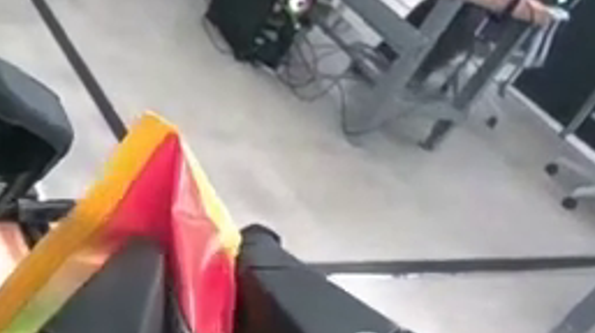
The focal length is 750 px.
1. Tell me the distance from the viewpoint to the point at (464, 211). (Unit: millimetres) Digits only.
3587
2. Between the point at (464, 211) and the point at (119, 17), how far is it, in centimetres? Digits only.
177.6
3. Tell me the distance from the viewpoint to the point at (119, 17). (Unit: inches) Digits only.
131.8
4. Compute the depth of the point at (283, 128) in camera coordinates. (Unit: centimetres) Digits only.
331.2
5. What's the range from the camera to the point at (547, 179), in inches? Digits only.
178.7
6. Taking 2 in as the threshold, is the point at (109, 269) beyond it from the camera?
Yes
